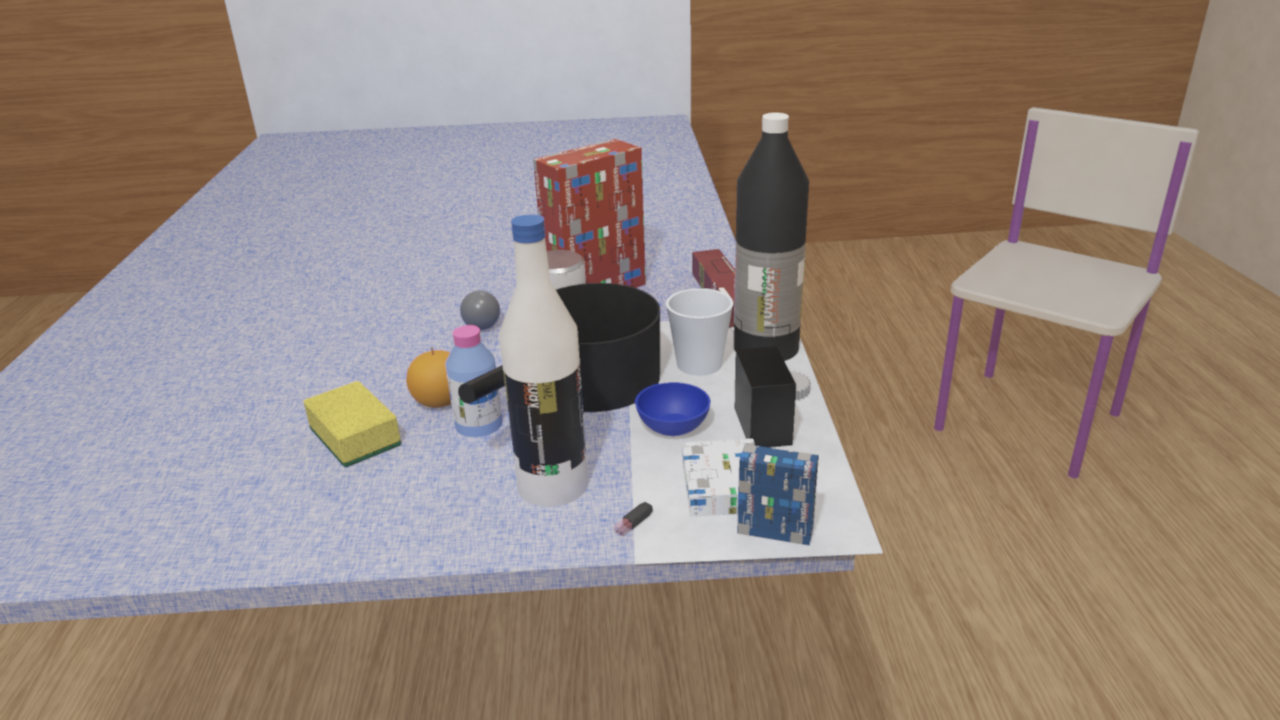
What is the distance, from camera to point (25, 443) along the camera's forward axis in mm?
1095

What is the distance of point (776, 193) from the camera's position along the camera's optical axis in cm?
109.1

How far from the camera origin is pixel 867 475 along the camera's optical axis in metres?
2.52

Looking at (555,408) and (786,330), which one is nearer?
(555,408)

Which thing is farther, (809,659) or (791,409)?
(809,659)

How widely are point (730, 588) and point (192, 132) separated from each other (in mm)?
2714

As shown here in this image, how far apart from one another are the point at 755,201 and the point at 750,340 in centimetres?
18.9

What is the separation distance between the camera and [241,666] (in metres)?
2.00

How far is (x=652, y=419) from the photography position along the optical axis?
103.4cm

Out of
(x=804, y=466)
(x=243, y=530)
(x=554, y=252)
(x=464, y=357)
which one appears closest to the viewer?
(x=804, y=466)

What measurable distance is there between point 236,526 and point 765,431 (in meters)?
0.57

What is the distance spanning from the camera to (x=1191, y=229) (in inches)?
150.72

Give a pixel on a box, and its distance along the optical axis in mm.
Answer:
(764, 396), 1004 mm

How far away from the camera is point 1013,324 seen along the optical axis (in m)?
3.26

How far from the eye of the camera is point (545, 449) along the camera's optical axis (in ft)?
3.03

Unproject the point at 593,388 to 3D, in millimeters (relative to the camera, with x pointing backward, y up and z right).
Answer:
(-1097, -34, -55)

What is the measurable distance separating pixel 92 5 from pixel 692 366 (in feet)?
10.31

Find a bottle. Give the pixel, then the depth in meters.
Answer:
(542, 378), 0.884 meters

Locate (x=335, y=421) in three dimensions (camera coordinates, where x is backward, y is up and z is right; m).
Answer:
(-1.040, -0.069, -0.343)
